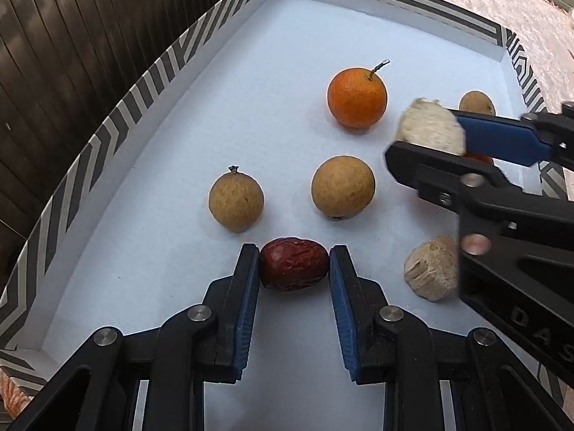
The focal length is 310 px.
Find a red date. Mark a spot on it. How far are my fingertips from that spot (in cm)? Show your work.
Where the fingertips would meet: pixel (291, 263), depth ≈ 13.1 cm
Red date: pixel (292, 263), depth ≈ 11.0 cm
Forward = object depth − fingertip depth = 11.0 − 13.1 = -2.1 cm
Right of the fingertips ≈ 0.0 cm
Down from the fingertips ≈ -0.6 cm
Distance = √(forward² + right² + down²) = √((-2.1)² + 0.0² + (-0.6)²) = 2.2 cm
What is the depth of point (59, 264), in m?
0.108
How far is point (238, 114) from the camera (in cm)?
17.1
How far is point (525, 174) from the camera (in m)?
0.157
